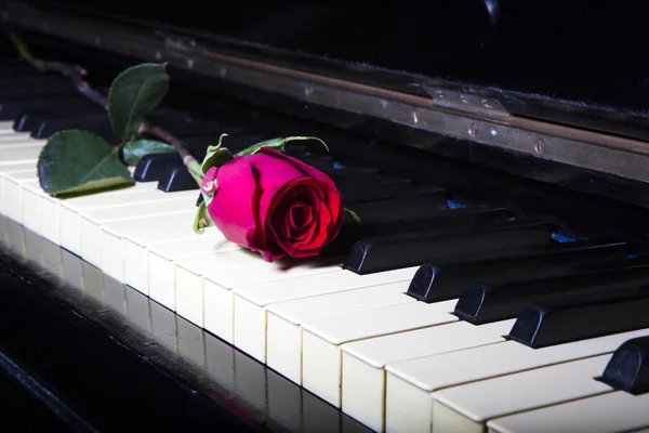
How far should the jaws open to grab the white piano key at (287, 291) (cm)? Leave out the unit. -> 2.6
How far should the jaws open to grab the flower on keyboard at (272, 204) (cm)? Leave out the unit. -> 5.0
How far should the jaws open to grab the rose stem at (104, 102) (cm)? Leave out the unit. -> 0.5
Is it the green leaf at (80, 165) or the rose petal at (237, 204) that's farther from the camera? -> green leaf
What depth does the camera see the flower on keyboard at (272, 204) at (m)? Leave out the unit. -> 0.534
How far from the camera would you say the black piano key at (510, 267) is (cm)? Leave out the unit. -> 53.4
